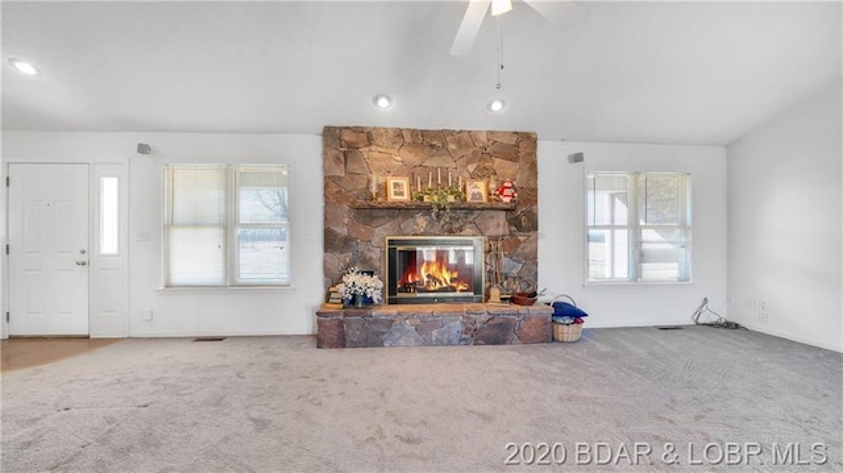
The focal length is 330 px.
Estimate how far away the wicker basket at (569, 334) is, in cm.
372.5
